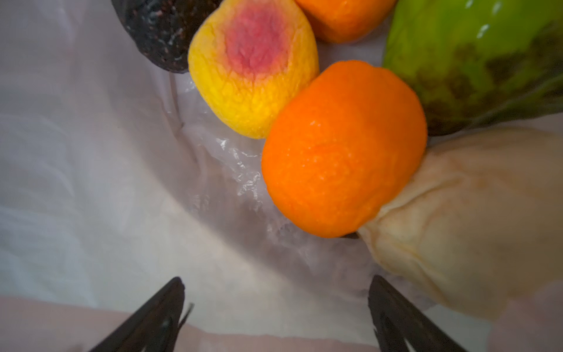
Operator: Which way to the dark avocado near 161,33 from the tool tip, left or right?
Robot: Pretty sure it's left.
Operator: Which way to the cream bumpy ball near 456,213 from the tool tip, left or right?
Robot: Pretty sure it's right.
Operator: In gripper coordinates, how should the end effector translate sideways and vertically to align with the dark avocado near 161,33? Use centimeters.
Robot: The gripper should go 6 cm left and 10 cm up.
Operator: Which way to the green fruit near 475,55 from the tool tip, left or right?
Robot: Pretty sure it's right.
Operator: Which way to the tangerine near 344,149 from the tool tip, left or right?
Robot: Pretty sure it's right.
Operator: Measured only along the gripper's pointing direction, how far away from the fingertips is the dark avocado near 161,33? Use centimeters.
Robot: Approx. 6 cm.
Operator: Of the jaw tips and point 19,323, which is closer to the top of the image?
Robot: The jaw tips are closer to the top edge than point 19,323.
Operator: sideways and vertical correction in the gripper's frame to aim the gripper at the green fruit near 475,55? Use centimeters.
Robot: To line the gripper up with the green fruit near 475,55 in its own frame, it should move 6 cm right and 9 cm up.
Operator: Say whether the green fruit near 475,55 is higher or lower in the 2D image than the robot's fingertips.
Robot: The green fruit near 475,55 is higher in the 2D image.
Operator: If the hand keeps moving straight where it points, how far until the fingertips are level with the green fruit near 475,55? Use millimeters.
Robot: Something like 8 mm.
